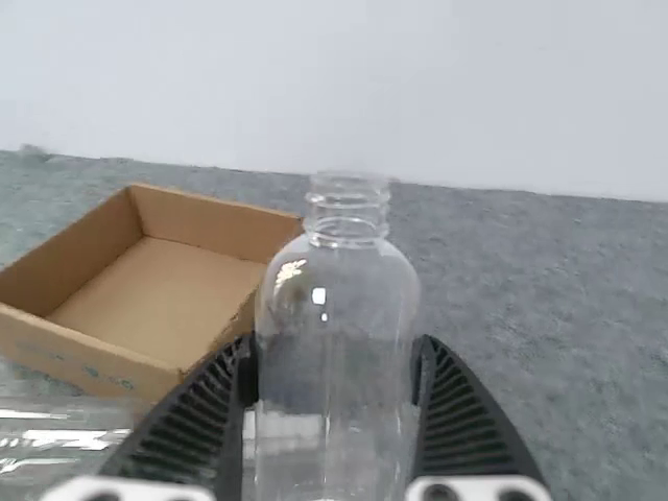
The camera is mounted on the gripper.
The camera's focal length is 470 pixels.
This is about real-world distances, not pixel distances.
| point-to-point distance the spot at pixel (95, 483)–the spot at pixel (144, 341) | 0.285 metres |
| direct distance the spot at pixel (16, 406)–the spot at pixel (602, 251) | 0.469 metres |
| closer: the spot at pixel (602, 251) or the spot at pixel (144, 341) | the spot at pixel (144, 341) |
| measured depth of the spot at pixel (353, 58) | 0.441 metres |
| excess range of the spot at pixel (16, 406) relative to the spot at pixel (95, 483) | 0.211 metres |
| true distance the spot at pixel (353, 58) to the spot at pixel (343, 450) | 0.395 metres |
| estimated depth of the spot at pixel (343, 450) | 0.121 metres |
